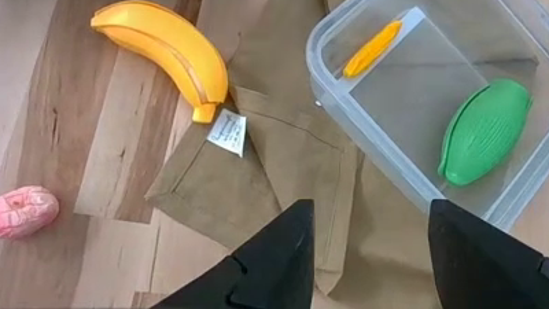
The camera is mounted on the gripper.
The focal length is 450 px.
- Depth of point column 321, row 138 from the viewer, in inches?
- 12.3 in.
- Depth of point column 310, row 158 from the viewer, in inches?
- 11.7 in.
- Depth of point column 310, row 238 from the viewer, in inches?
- 3.6 in.
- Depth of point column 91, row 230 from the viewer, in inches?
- 11.2 in.
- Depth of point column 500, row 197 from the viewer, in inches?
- 10.9 in.
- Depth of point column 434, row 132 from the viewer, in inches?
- 13.1 in.
